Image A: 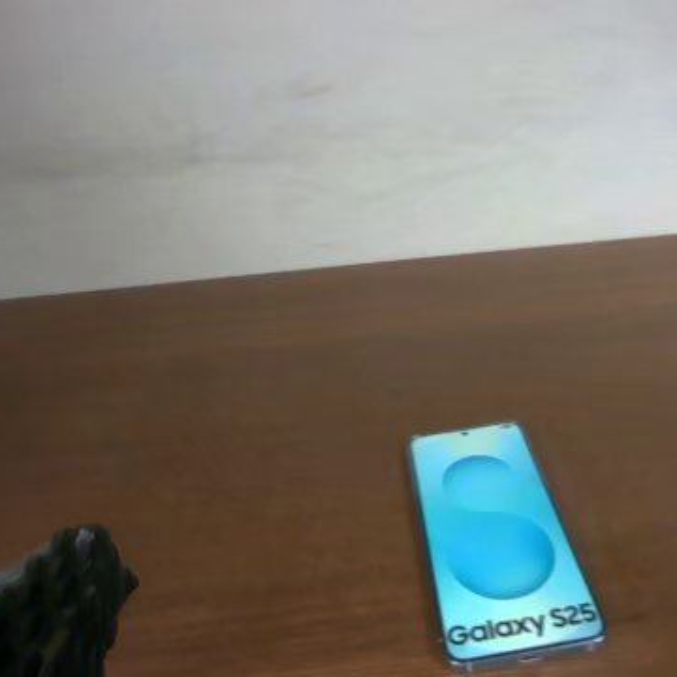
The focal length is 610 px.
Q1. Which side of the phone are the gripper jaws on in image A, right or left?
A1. Left

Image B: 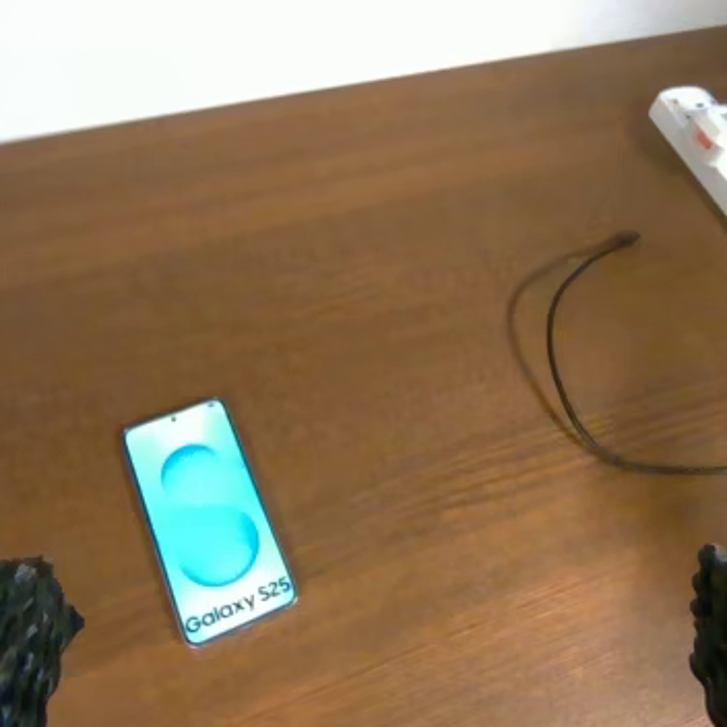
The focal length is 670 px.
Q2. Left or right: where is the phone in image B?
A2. Left

